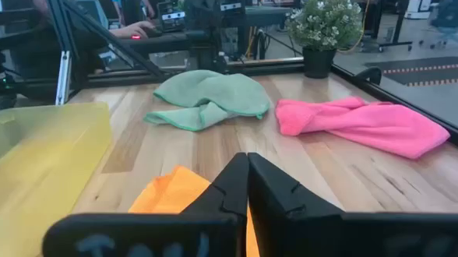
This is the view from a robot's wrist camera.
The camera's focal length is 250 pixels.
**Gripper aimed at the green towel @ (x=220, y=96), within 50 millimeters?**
No

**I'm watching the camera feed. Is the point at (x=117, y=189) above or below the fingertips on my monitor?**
The point at (x=117, y=189) appears below the fingertips in the shot.

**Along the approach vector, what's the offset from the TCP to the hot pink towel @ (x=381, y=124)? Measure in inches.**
Roughly 11.3 inches.

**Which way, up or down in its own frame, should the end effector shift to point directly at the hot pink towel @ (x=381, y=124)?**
The gripper should go down.

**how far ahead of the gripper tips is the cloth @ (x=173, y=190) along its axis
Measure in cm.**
Approximately 16.0 centimeters.

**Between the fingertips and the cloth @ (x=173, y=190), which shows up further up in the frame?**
The fingertips are further up in the frame.

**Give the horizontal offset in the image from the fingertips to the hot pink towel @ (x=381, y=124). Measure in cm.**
Close to 24.9 centimeters to the right.

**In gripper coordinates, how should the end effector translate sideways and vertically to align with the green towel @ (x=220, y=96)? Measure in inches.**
Move the gripper 0.7 inches to the left and 3.5 inches down.

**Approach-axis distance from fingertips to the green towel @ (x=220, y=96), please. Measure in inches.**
16.4 inches ahead.

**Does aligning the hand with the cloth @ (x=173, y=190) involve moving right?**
No

